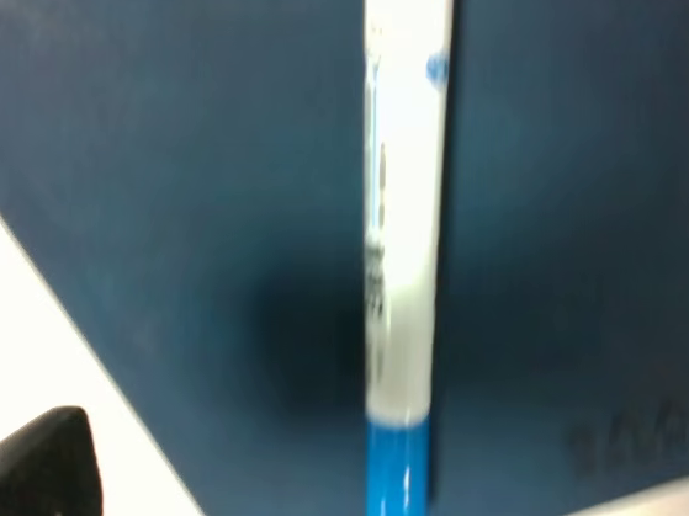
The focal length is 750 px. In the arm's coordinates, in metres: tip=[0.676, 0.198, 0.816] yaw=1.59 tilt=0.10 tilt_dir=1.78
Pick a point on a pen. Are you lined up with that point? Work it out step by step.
Pen: at (406, 3)
Spot straight below the gripper: (369, 312)
Offset right in the image ≈ 0.008 m
Offset up in the image ≈ 0.067 m
Image right, in the arm's axes = (cos(yaw), sin(yaw)) = (cos(1.59), sin(1.59)) = (-0.019, 1.000)
Image up, in the arm's axes = (-sin(yaw), cos(yaw)) = (-1.000, -0.019)
Move = offset right * image right + offset up * image up = 0.008 * (-0.019, 1.000) + 0.067 * (-1.000, -0.019) = (-0.067, 0.007) m
Goal = tip + move = (0.676, 0.198) + (-0.067, 0.007) = (0.609, 0.205) m
Length of the move = sqrt((-0.067)^2 + 0.007^2) = 0.067 m
Lined up (within 0.02 m)? 0.067 >= 0.02, so no
